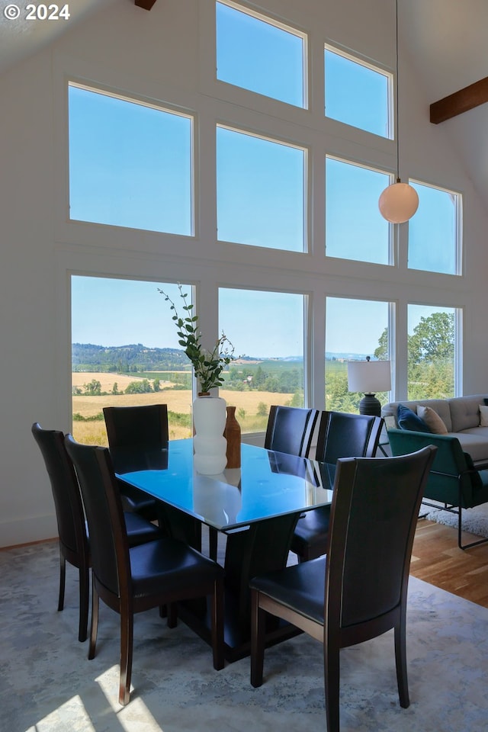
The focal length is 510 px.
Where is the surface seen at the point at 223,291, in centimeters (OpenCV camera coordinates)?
(-20, -70, 477)

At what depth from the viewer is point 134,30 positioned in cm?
421

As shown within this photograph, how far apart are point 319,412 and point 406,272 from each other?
3.71 meters

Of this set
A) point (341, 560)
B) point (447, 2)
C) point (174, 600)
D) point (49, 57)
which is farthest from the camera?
point (447, 2)

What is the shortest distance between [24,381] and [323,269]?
10.6 feet

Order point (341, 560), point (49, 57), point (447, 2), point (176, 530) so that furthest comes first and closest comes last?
point (447, 2) > point (49, 57) > point (176, 530) > point (341, 560)

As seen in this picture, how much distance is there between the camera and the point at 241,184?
16.2 ft

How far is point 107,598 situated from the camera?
6.46 feet

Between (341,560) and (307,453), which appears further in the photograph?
(307,453)

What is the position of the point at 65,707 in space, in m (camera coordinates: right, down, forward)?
(-0.66, 1.27, 1.88)

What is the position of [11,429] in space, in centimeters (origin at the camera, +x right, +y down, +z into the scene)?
(-169, 46, 367)

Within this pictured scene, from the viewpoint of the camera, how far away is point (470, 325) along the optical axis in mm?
7145

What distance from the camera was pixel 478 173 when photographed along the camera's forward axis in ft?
22.8

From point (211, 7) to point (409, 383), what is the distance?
4.60m

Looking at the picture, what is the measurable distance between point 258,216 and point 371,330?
6.58 feet

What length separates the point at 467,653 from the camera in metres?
2.25

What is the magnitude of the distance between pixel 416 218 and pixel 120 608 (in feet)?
20.1

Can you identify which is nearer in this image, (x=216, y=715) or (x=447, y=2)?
(x=216, y=715)

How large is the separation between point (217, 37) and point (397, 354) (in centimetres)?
392

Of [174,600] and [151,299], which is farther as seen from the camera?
[151,299]

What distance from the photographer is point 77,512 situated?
2309 millimetres

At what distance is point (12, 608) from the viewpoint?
2664 mm

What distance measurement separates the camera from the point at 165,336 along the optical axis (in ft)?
14.7
